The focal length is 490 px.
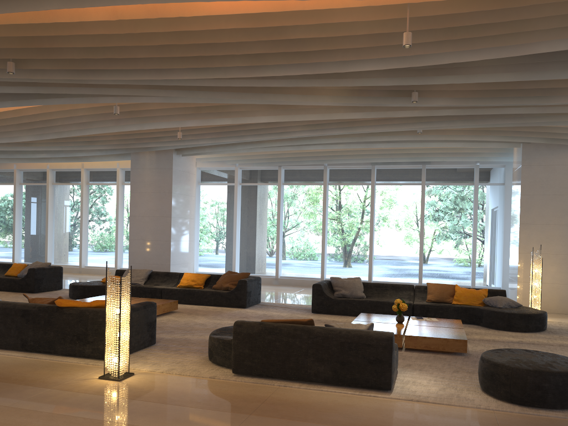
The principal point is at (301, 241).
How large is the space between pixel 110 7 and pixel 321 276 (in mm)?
9747

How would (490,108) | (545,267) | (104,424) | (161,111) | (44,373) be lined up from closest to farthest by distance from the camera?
(104,424)
(44,373)
(490,108)
(161,111)
(545,267)

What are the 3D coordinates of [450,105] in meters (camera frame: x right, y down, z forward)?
(2.24, -2.03, 7.36)

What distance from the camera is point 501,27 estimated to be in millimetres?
5125

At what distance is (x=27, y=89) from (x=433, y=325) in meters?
6.96

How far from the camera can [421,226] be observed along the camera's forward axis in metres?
13.5

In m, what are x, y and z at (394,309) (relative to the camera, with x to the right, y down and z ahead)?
(1.40, 1.02, 7.36)

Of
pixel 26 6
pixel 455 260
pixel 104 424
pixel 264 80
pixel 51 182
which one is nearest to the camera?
pixel 104 424

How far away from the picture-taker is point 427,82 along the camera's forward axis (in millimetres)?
6342

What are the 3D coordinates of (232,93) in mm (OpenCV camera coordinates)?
(-1012, -2191, 7287)

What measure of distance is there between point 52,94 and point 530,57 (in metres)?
7.01

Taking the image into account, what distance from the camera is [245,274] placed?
10394mm

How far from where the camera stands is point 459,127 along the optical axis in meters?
8.82

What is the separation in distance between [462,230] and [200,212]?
25.8 ft

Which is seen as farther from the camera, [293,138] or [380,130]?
[293,138]

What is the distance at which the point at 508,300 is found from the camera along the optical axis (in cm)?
874

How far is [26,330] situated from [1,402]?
5.96 ft

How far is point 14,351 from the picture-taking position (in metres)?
5.94

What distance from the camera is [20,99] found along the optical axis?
802 cm

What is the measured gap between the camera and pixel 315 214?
1448 centimetres

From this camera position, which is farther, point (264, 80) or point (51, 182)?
point (51, 182)

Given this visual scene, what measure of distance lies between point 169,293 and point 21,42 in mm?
5431

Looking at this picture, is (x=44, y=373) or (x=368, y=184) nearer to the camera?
(x=44, y=373)
